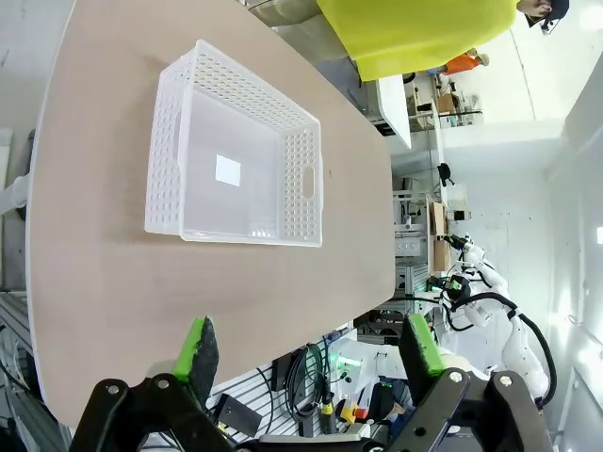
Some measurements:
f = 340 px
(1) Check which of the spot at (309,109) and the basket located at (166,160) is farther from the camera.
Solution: spot at (309,109)
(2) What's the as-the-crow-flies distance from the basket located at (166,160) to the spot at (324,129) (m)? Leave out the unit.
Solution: 0.477
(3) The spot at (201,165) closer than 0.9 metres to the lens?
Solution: Yes
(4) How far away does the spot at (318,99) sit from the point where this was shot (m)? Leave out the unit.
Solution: 0.714
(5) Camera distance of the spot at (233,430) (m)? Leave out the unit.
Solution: 0.616
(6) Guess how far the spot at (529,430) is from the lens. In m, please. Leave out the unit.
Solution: 0.068
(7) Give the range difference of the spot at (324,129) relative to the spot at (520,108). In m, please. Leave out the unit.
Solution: -2.658
